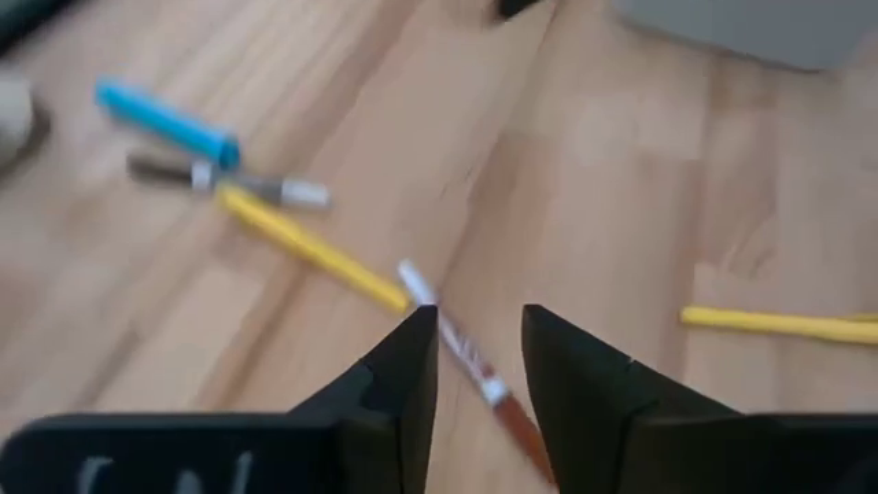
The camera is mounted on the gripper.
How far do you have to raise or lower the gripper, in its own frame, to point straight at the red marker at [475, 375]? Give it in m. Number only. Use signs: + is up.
-0.084
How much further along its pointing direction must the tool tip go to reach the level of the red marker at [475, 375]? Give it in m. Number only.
0.098
